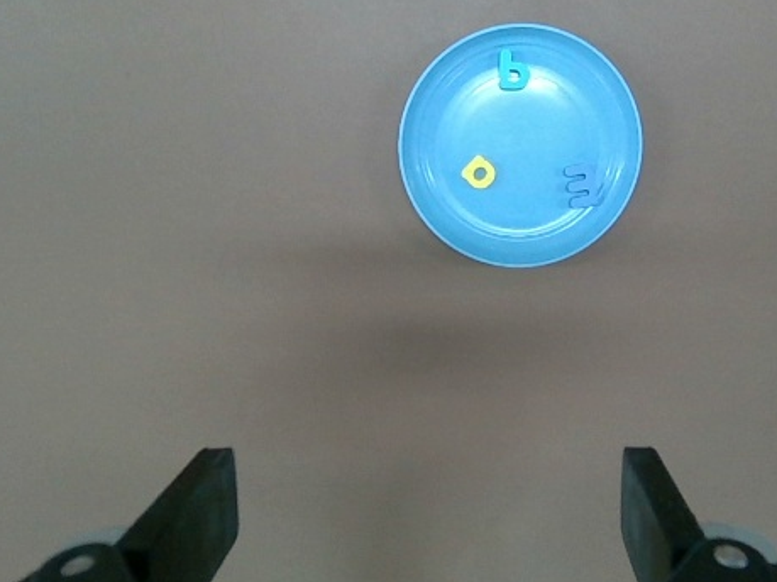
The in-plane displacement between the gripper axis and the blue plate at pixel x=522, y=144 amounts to 5.1 cm to the right and 8.7 cm up.
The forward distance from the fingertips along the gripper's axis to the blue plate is 39.2 cm.
